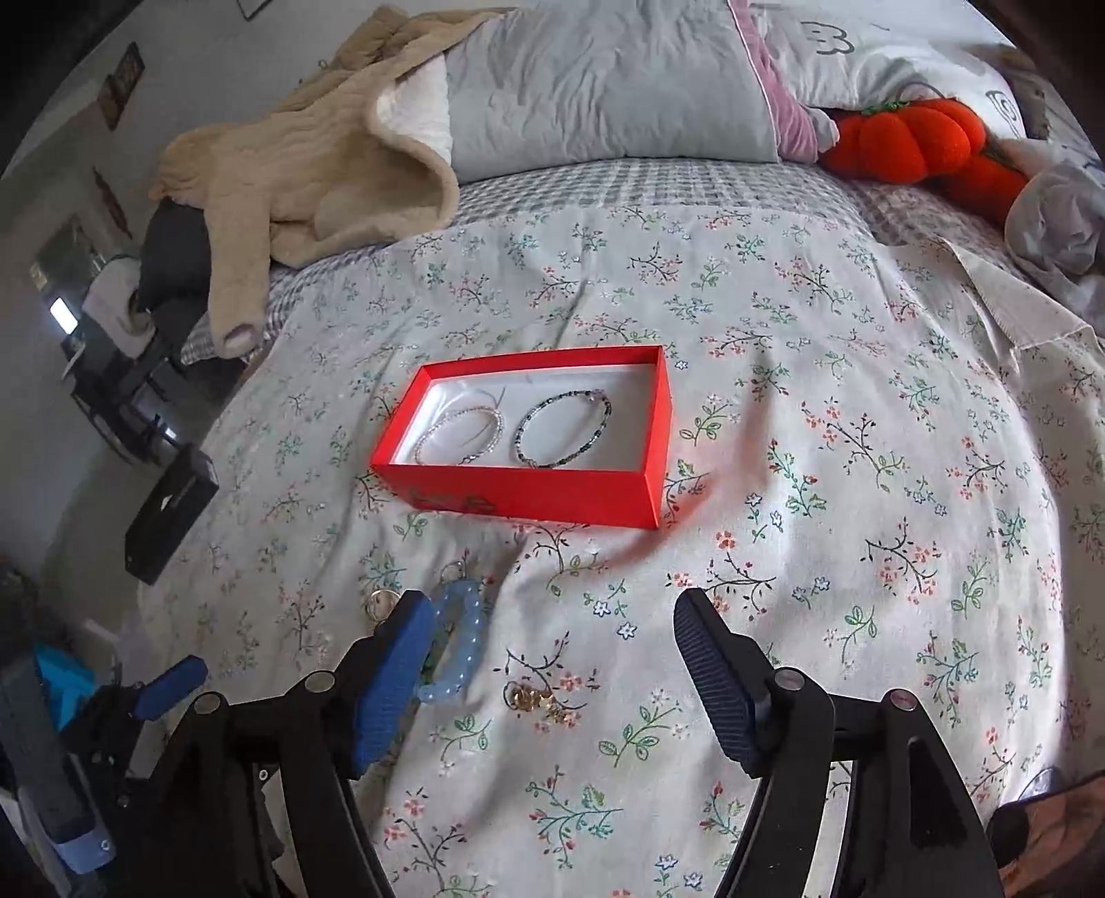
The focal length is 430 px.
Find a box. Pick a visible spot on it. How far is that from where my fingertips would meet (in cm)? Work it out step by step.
Where the fingertips would meet: at (558, 603), depth ~ 12.9 cm
Box: at (615, 484), depth ~ 20.5 cm
Ahead = object depth - fingertip depth = 20.5 - 12.9 = 7.6 cm
Right of the fingertips ~ 2.8 cm
Down from the fingertips ~ -3.7 cm
Total distance = sqrt(ahead**2 + right**2 + down**2) = sqrt(7.6**2 + 2.8**2 + (-3.7)**2) = 8.9 cm
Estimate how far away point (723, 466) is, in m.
0.25
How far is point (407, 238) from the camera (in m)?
0.49
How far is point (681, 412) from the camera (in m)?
0.28
